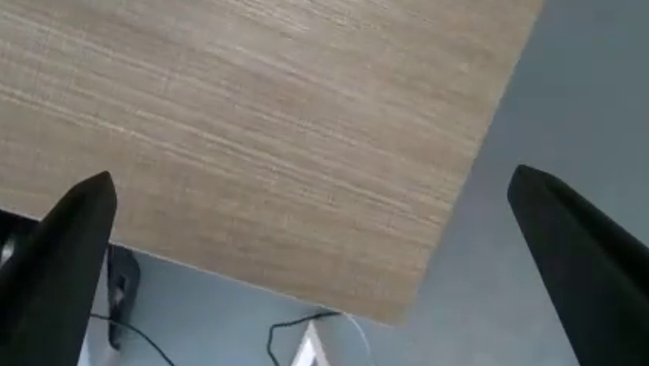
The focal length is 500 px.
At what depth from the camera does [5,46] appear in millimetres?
249

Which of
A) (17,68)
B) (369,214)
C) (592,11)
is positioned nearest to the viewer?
(17,68)

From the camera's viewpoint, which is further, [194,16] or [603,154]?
[603,154]

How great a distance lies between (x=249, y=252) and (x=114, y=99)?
118mm

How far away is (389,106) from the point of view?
30.2 cm

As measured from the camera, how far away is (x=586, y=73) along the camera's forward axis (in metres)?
1.121

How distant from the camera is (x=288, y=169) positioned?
29.6 centimetres

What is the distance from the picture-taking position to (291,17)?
279mm

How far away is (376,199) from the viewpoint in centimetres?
31.2

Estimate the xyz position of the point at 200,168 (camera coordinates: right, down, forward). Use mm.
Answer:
(-72, -9, 285)

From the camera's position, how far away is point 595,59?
1.118m

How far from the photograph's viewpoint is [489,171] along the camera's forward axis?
1.118 meters

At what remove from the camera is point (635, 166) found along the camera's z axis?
118.4 cm

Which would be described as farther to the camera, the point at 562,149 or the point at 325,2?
the point at 562,149

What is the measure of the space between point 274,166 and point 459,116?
0.115m

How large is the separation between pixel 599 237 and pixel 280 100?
0.695ft

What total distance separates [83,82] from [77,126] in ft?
0.080

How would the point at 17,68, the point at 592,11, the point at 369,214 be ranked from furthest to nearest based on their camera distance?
1. the point at 592,11
2. the point at 369,214
3. the point at 17,68

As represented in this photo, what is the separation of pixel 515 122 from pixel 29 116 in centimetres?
102.8

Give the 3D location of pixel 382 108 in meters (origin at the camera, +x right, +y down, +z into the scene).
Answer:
(0.032, -0.043, 0.301)

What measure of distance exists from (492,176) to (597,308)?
3.524 ft

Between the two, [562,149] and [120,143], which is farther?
[562,149]

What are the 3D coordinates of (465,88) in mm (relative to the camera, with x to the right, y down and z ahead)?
(82, -56, 311)
